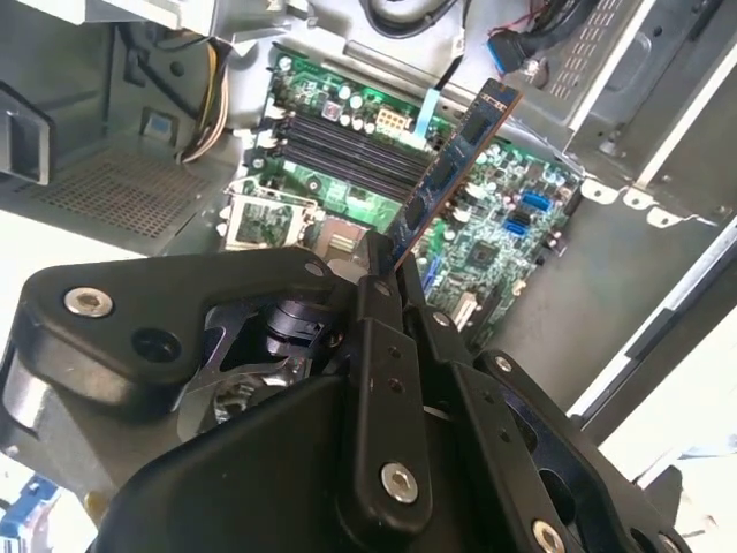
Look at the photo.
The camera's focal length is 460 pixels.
- Compare the depth of the spot at pixel column 179, row 197 and the spot at pixel column 569, row 506; which is closer to the camera?
- In the depth comparison of the spot at pixel column 179, row 197 and the spot at pixel column 569, row 506, the closer one is the spot at pixel column 569, row 506.
- Is the spot at pixel column 249, row 343 located more distant from the camera compared to the spot at pixel column 228, row 478?
- Yes
- Depth estimate for the spot at pixel column 661, row 486, please.
- The range from the camera to the spot at pixel column 661, row 486 is 54.3 cm.
- Report the point-to-point distance between the spot at pixel column 569, row 506 and the spot at pixel column 179, row 197.
- A straight line from the spot at pixel column 569, row 506 to the spot at pixel column 179, row 197 would be 26.3 cm long.
- Please report the distance between the lens and the spot at pixel column 609, row 222.
- The camera sees the spot at pixel column 609, row 222 at a depth of 31.0 cm.
- So how far away from us is the spot at pixel column 621, row 373 in this picture?
- The distance from the camera to the spot at pixel column 621, row 373 is 23.5 cm.
